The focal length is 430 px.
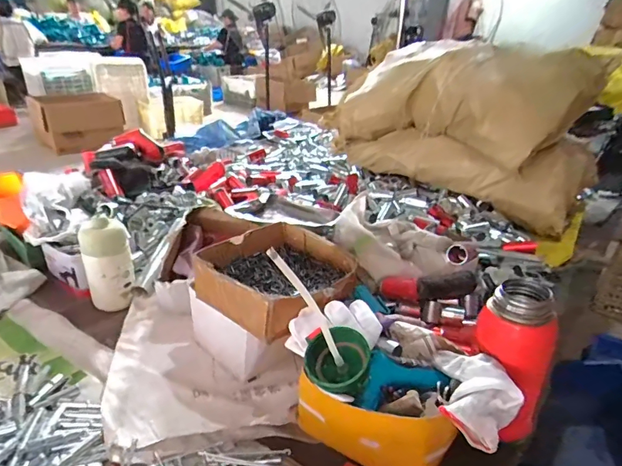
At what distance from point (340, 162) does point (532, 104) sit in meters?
0.575

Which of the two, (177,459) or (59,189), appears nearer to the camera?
(177,459)

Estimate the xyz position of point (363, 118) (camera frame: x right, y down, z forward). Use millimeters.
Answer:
(146, -315, 1221)

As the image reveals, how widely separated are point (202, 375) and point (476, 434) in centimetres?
35.2

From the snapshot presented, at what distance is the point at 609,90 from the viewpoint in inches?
91.44

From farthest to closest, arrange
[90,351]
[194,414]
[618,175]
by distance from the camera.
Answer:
[618,175]
[90,351]
[194,414]

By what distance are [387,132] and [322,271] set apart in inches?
27.10

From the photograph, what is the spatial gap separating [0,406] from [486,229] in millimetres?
889

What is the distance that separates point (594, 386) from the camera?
98.3cm

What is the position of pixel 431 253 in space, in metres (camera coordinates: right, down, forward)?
(0.188, 0.033, 0.667)

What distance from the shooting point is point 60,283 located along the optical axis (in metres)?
0.719

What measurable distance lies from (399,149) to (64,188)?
81.5cm

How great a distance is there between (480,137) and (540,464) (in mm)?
736

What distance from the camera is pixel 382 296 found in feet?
2.205

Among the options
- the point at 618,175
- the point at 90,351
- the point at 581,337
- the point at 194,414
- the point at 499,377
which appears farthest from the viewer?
the point at 618,175

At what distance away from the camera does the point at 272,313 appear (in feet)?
1.523

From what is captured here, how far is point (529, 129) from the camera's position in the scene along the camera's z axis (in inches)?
37.17

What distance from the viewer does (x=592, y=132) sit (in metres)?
2.341

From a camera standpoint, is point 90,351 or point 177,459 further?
point 90,351

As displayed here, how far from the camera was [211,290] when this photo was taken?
1.711 ft

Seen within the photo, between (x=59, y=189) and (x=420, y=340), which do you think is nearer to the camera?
(x=420, y=340)

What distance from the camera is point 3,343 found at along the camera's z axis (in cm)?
58.2

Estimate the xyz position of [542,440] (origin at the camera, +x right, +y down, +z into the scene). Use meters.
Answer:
(0.514, 0.462, 0.920)
